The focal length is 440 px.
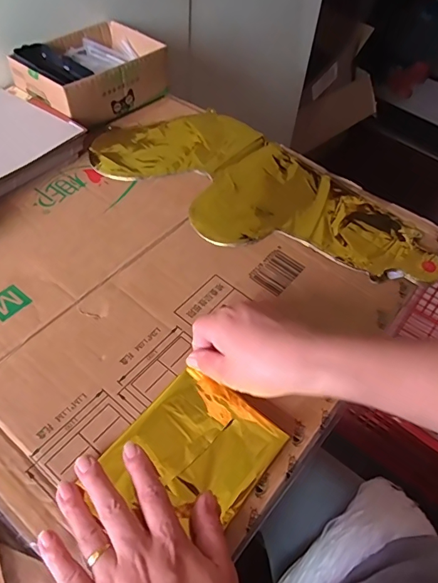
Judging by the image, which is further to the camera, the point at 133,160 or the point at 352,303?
the point at 133,160

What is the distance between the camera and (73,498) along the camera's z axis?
32.0cm

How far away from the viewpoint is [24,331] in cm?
40.8

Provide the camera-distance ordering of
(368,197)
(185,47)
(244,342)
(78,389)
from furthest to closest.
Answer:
(185,47), (368,197), (78,389), (244,342)

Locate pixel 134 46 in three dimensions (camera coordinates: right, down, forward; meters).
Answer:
(-0.129, -0.376, 0.673)

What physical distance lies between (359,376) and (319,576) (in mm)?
289

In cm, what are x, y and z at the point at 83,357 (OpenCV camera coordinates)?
(-12.2, 5.9, 39.8)

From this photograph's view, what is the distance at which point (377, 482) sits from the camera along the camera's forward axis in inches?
22.60

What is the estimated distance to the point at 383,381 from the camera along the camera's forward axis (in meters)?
0.312

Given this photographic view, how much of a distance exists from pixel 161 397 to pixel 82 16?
695 millimetres

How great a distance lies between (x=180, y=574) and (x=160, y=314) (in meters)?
0.222

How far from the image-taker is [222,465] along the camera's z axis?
0.349m

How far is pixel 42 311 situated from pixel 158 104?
1.329 ft

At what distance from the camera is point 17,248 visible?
0.478 metres

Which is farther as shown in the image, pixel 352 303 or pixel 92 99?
pixel 92 99

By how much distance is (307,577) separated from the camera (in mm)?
474

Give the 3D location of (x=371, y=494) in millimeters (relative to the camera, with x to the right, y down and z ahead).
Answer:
(186, 247, 543)

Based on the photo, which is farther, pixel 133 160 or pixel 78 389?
pixel 133 160

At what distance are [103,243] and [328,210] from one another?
0.878 feet

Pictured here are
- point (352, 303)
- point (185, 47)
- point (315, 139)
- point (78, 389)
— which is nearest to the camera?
point (78, 389)

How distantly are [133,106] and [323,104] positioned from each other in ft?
4.264

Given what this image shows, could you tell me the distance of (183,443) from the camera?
14.00 inches

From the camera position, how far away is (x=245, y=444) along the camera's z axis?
35.6 cm
